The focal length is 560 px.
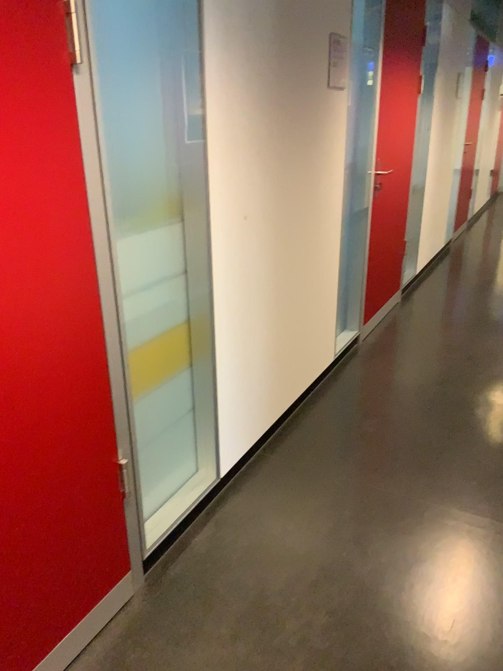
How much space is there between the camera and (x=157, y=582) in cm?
177

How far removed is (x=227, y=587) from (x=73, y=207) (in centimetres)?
124

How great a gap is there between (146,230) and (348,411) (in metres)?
1.55

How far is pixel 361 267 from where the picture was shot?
11.0 ft

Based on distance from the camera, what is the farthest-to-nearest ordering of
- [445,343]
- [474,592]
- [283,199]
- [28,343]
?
[445,343]
[283,199]
[474,592]
[28,343]

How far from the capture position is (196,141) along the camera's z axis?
1.73 meters

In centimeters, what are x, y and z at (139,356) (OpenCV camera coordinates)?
(-35, 9, 173)

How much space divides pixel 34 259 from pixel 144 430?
0.77 meters

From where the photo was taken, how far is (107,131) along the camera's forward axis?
1456 millimetres

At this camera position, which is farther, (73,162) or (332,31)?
(332,31)

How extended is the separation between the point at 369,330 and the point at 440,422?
1.19 metres

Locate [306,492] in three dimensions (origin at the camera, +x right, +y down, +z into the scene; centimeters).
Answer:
(22, 65, 219)

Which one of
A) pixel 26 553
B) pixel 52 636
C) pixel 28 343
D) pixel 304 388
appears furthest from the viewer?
pixel 304 388

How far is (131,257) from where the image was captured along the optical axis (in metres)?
1.64

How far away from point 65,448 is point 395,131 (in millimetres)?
3034

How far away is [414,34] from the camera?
3.62 metres

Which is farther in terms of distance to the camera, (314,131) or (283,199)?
(314,131)

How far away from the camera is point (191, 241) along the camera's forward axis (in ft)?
6.08

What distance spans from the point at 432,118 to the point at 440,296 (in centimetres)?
143

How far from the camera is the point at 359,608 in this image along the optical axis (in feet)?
5.49

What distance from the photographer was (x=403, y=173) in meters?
3.89

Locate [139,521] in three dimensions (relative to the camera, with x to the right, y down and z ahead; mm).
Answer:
(-340, 589, 1696)
